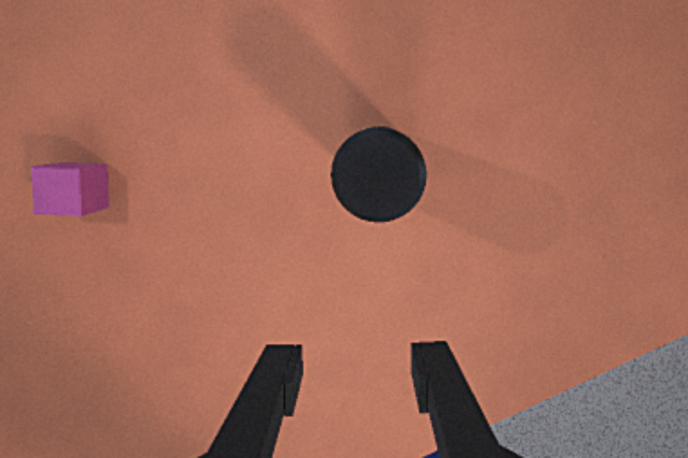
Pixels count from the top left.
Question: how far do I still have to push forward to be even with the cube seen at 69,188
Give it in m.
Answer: 0.224m.

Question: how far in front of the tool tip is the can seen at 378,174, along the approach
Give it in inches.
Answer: 4.6in.

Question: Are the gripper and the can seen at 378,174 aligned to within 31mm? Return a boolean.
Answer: False

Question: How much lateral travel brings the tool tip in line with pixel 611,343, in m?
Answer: Right: 0.220m.

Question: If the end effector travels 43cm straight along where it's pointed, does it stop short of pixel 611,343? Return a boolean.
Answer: False

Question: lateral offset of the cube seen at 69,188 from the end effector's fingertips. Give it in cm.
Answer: Left: 22.4cm.

